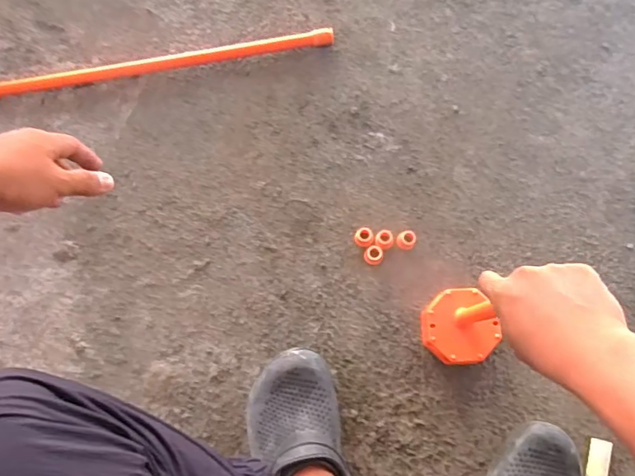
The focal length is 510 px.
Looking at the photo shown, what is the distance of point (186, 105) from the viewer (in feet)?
2.699

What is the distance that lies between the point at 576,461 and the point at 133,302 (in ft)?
2.063

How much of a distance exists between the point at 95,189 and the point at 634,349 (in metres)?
0.456

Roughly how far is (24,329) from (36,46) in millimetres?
448

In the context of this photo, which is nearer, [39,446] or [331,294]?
[39,446]

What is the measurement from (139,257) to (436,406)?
1.551ft

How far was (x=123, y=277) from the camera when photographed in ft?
2.519

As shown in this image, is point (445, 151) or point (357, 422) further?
point (445, 151)

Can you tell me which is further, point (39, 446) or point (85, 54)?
point (85, 54)

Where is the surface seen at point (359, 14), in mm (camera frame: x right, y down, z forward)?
(69, -362, 828)

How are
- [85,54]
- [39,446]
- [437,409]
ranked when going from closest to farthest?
[39,446] → [437,409] → [85,54]

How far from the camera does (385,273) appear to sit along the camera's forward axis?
74.6 cm

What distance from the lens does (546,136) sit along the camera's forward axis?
0.774 m

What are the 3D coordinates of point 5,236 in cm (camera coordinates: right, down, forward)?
(-45.2, -0.2, 79.5)

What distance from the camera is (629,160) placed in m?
0.737

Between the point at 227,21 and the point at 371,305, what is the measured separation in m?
0.518

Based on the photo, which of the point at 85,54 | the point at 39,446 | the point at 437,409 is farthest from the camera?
the point at 85,54

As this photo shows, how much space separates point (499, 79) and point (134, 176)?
1.912 ft

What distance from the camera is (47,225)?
2.589 ft

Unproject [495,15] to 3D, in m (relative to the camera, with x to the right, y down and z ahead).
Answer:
(0.294, -0.368, 0.824)

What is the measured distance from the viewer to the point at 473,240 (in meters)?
0.747

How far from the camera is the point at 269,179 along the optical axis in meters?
0.784

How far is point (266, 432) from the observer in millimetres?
653
